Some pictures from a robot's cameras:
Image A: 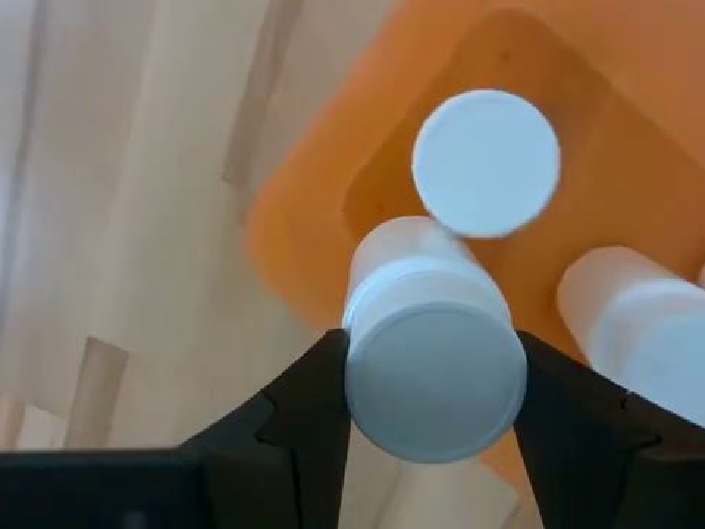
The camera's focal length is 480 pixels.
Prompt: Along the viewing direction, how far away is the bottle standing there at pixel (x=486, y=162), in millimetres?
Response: 115 millimetres

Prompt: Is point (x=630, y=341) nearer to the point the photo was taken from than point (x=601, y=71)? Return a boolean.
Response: True

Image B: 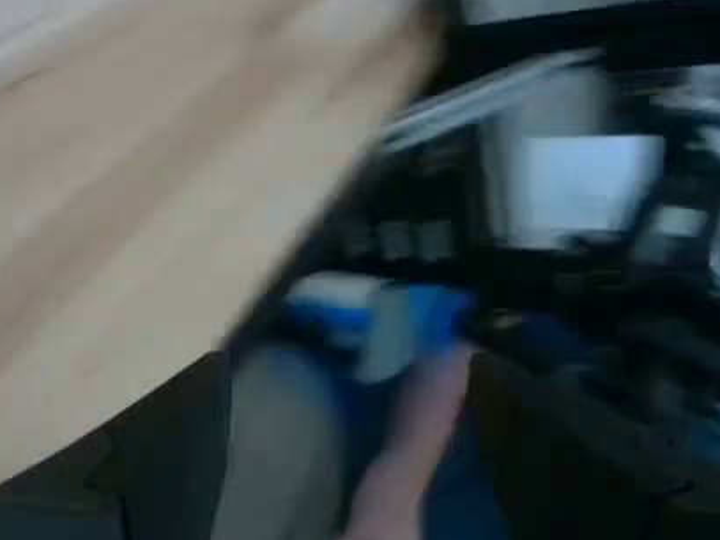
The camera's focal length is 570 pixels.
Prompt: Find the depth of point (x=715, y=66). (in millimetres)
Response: 398 millimetres

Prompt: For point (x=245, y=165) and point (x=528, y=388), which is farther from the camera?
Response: Point (x=245, y=165)

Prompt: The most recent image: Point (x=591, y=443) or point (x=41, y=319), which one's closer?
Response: Point (x=591, y=443)

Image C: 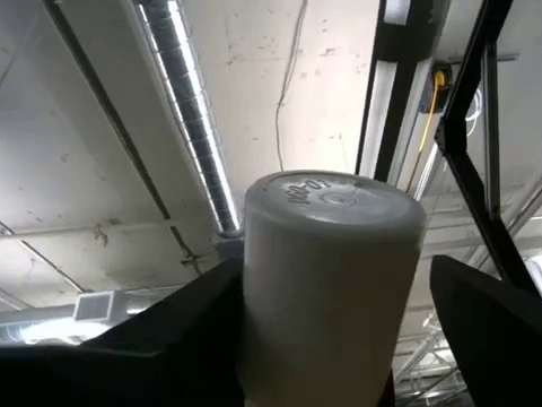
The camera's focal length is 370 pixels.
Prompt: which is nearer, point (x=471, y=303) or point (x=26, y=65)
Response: Point (x=471, y=303)

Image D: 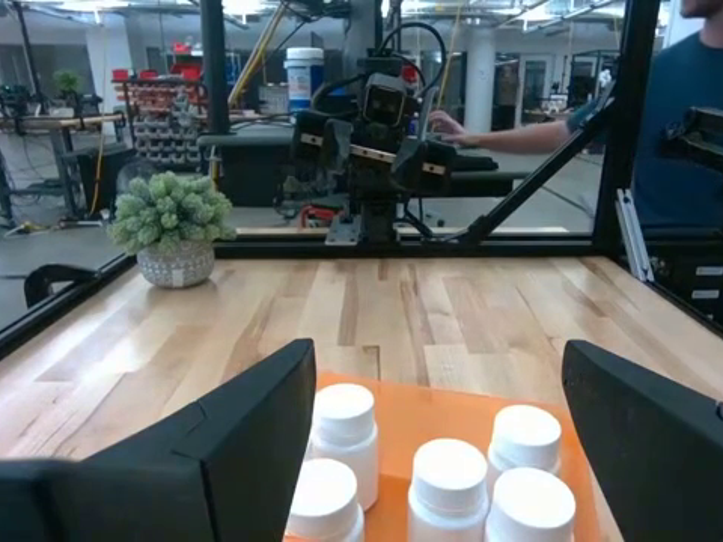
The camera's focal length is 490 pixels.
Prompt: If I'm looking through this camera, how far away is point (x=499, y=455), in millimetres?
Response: 245 millimetres

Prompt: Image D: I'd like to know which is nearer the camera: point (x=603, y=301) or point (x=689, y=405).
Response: Point (x=689, y=405)

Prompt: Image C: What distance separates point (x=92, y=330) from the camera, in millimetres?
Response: 3495 millimetres

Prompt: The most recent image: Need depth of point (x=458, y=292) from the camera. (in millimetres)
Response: 493 millimetres

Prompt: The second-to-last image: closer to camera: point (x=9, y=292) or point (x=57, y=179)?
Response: Point (x=57, y=179)

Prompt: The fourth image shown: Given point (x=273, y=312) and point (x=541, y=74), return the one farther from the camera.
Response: Point (x=541, y=74)

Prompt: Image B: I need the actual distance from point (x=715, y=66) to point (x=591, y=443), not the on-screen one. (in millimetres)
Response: 413 millimetres

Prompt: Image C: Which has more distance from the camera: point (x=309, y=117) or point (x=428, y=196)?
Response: Point (x=428, y=196)

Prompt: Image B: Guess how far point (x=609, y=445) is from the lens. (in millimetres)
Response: 72 millimetres

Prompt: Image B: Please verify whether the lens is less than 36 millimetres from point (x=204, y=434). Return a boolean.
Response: False

